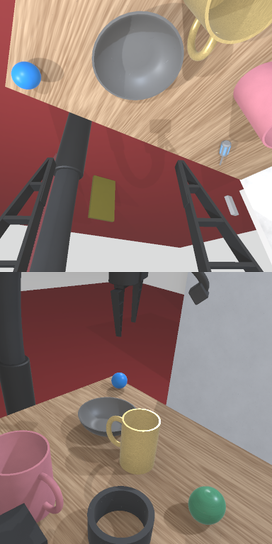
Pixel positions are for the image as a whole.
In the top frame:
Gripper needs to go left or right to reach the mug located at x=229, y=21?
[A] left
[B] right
[B] right
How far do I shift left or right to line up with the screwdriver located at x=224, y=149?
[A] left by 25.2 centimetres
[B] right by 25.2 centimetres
[B] right by 25.2 centimetres
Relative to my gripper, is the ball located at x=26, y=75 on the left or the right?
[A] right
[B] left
[B] left
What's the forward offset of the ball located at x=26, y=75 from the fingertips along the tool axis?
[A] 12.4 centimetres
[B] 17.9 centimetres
[B] 17.9 centimetres
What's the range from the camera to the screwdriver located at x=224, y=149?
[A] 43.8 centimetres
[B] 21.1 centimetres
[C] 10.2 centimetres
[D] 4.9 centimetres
[A] 43.8 centimetres
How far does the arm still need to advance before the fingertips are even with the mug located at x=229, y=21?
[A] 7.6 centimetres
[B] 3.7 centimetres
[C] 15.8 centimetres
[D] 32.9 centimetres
[C] 15.8 centimetres
